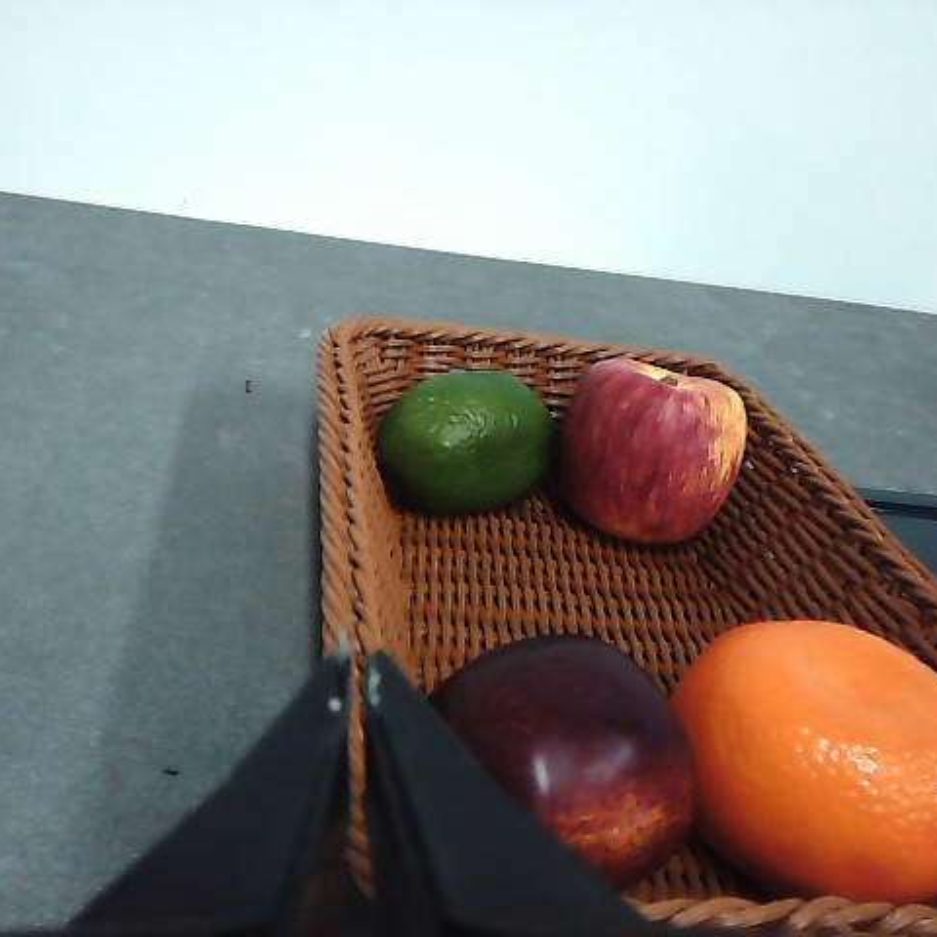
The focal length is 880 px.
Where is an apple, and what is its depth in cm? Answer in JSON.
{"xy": [654, 438], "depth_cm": 33.6}
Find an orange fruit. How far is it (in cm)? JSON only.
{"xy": [828, 736], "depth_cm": 21.1}
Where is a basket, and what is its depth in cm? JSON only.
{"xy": [432, 590], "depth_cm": 32.7}
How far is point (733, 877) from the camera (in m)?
0.236
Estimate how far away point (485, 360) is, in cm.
40.9
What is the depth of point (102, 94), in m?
0.650
